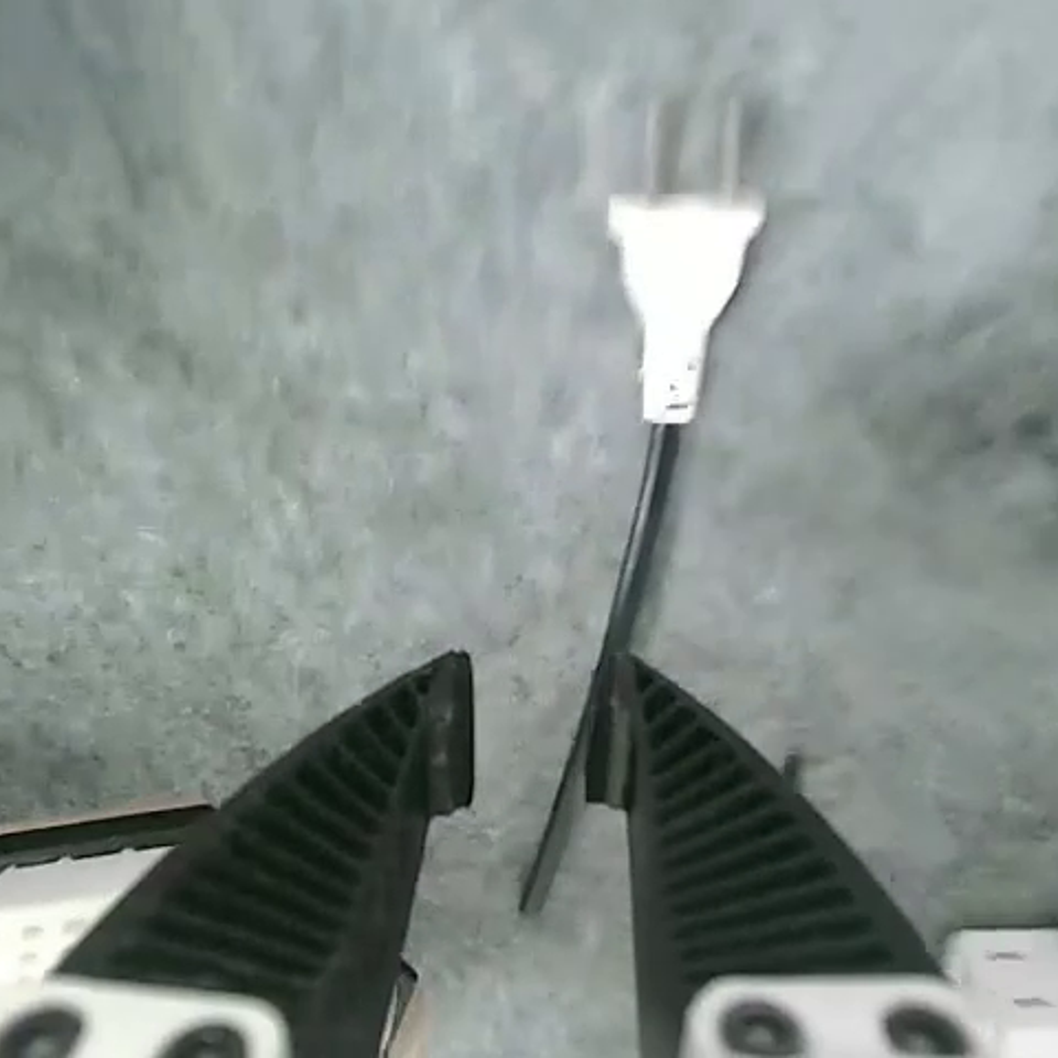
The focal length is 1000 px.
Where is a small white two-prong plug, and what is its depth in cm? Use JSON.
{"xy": [682, 243], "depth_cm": 16.7}
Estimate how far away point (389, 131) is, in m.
0.16
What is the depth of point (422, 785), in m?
0.11
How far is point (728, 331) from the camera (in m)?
0.17
